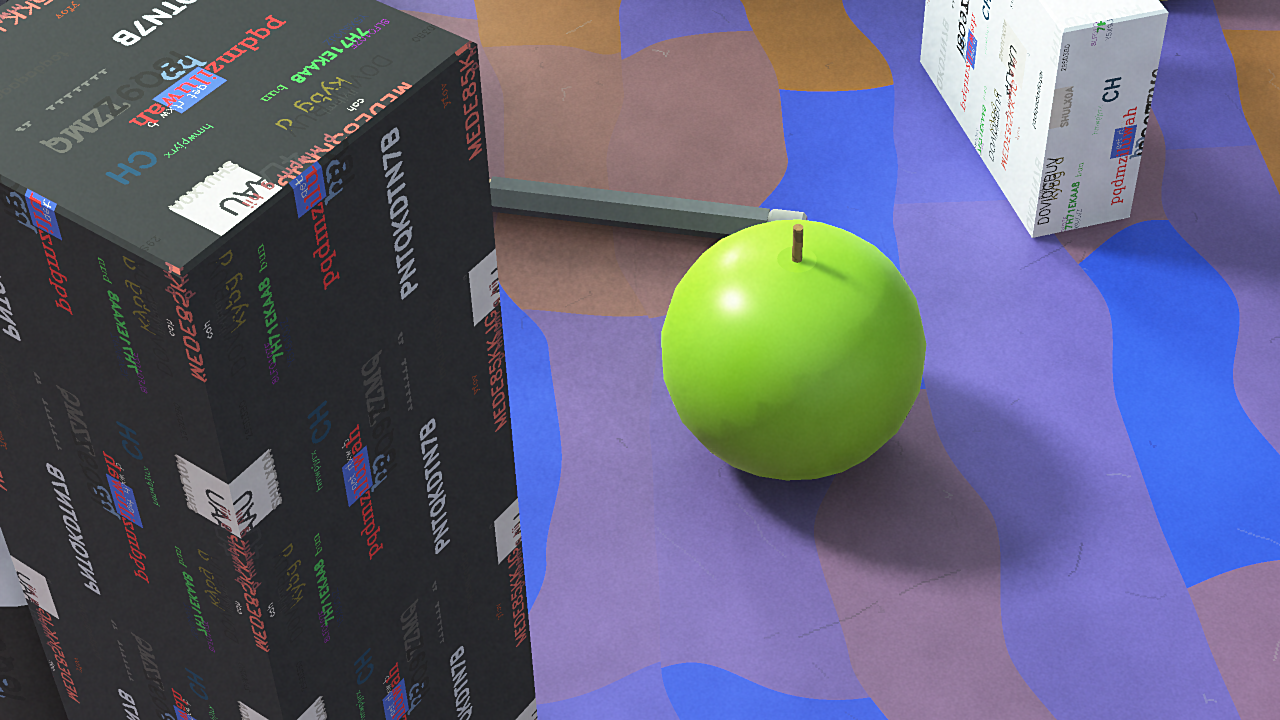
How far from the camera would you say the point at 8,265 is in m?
0.330

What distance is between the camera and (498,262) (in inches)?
23.48

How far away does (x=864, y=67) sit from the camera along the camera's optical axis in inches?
25.89

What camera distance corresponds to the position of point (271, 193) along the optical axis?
310mm

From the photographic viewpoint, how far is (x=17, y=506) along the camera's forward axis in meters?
0.388

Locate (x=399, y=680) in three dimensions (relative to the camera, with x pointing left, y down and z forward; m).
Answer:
(0.046, 0.061, 0.403)

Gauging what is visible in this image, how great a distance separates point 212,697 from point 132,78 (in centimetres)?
12.0

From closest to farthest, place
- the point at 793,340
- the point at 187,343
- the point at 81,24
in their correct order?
the point at 187,343
the point at 81,24
the point at 793,340

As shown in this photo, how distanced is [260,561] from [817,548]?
204mm

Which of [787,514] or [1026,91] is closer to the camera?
[787,514]

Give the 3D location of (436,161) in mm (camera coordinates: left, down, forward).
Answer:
(33, -32, 341)

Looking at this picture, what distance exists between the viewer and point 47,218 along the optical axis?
31.2 centimetres

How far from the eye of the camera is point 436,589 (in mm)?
401

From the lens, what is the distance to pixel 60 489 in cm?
37.1

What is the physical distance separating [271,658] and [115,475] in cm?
4.1

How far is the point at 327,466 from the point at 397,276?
34mm

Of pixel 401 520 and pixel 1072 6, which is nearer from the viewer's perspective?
pixel 401 520
